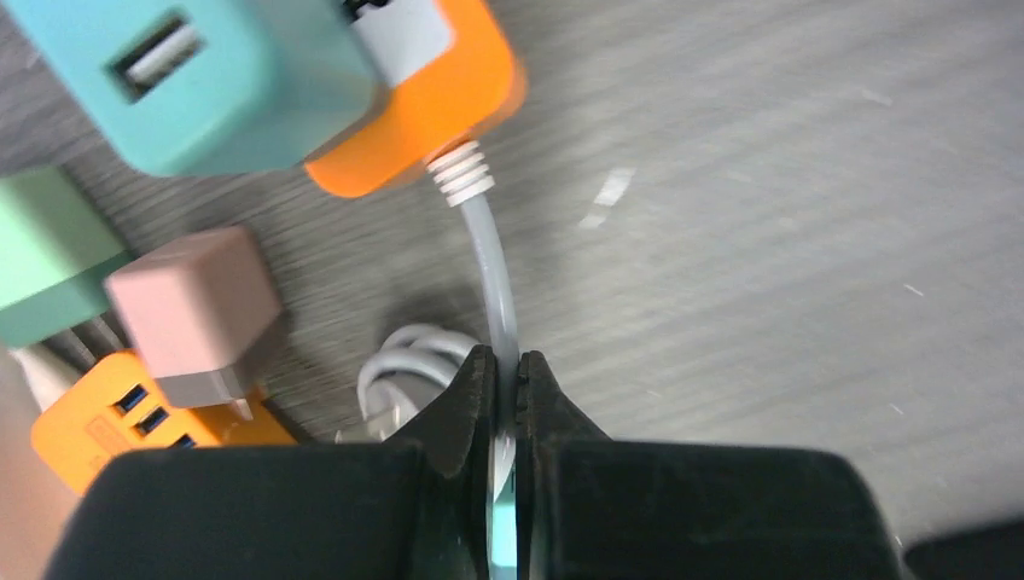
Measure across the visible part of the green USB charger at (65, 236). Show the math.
True span ≈ 4.8 cm
Opposite edges: (65, 177), (65, 329)
Span in pixels = 329 - 177 = 152 px
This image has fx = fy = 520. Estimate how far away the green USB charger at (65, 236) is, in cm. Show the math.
Distance = focal length × true span / span in pixels = 520 × 4.8 / 152 = 16.4 cm
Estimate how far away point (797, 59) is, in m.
0.148
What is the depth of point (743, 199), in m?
0.167
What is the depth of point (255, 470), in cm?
3.4
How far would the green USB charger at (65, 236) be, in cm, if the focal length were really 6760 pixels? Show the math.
Distance = focal length × true span / span in pixels = 6760 × 4.8 / 152 = 213.5 cm
